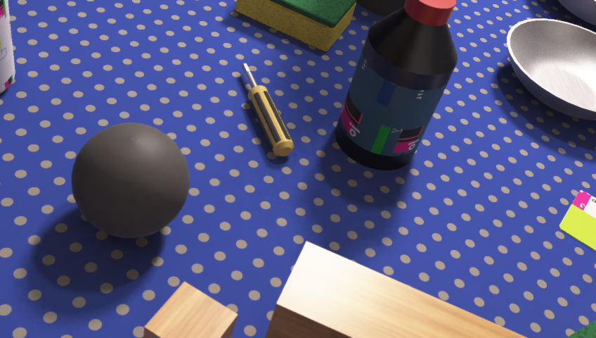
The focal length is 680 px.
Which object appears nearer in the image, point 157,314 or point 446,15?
point 157,314

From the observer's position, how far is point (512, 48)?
2.017ft

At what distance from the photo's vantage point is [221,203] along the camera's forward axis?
17.42 inches

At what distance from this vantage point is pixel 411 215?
0.47 m

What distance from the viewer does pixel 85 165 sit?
370 millimetres

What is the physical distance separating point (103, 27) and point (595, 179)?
41.1 centimetres

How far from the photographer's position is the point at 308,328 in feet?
1.08

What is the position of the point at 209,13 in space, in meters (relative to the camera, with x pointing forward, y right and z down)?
(0.589, -0.076, -0.134)

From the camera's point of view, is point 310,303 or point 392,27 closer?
point 310,303

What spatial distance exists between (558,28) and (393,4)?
0.16 meters

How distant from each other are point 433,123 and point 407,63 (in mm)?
126

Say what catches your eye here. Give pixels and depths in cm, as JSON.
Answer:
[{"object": "screwdriver", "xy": [268, 117], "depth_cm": 48.8}, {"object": "bowl", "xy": [556, 64], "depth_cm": 64.5}, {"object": "bottle", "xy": [398, 84], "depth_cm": 44.3}, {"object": "ball", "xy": [130, 180], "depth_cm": 36.3}]

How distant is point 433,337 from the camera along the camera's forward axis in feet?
1.09

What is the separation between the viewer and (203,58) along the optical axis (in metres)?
0.54

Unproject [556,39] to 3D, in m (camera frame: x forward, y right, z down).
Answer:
(0.649, 0.247, -0.124)

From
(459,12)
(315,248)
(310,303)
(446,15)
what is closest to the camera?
(310,303)

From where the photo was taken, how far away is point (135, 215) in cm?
37.0

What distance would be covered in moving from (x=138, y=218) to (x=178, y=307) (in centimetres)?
5.7
